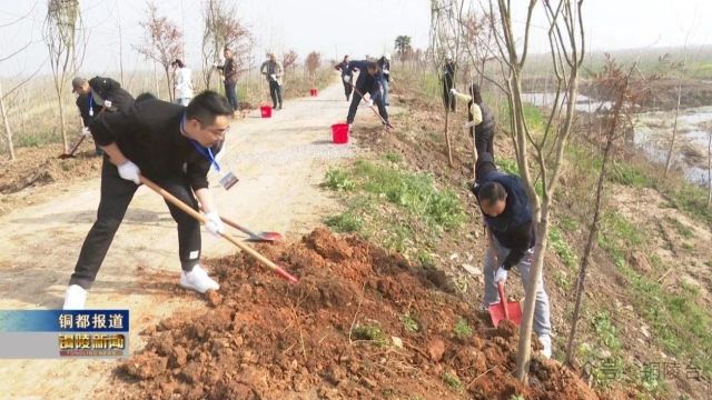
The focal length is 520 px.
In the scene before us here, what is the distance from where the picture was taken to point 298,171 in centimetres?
710

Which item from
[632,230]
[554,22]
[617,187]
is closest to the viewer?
[554,22]

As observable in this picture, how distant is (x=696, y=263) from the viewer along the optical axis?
928cm

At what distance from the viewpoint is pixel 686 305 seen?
289 inches

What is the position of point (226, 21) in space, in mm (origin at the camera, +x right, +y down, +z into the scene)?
(-3287, -4528, 13125)

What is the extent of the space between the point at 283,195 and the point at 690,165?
16957mm

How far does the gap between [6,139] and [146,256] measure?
7744 mm

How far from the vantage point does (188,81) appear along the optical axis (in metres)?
9.56

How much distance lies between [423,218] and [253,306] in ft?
10.0

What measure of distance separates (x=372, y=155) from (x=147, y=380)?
559 centimetres

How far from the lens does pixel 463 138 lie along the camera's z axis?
10273 mm

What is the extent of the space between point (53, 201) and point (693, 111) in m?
31.9

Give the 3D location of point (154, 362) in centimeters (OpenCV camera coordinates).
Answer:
(-106, 85, 271)

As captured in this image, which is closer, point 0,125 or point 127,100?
point 127,100

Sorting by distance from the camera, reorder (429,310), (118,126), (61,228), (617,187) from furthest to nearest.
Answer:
(617,187), (61,228), (429,310), (118,126)

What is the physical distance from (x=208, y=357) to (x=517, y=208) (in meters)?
2.27

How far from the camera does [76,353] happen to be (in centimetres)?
286

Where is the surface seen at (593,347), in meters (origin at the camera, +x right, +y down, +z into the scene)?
(2.31, 1.43, 5.03)

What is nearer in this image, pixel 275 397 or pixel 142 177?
pixel 275 397

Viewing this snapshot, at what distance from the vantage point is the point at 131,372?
269 cm

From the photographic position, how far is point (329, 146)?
860 centimetres

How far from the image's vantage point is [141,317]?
10.8 ft

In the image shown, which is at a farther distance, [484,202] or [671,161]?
[671,161]
